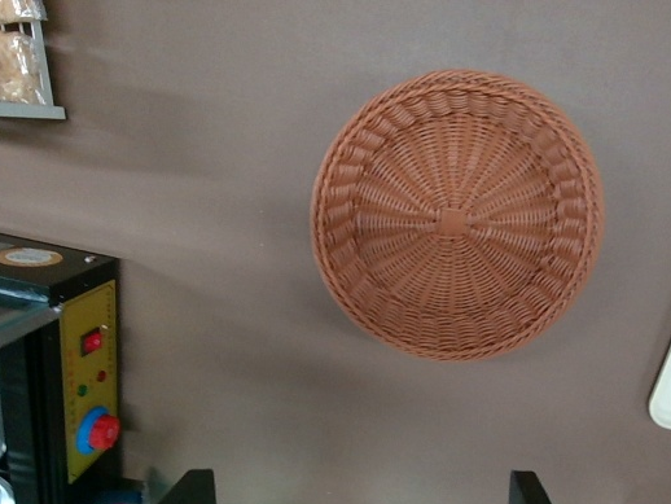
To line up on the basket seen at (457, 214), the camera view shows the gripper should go up.
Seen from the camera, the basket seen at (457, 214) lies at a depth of 54.1 cm.
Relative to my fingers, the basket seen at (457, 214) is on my right.
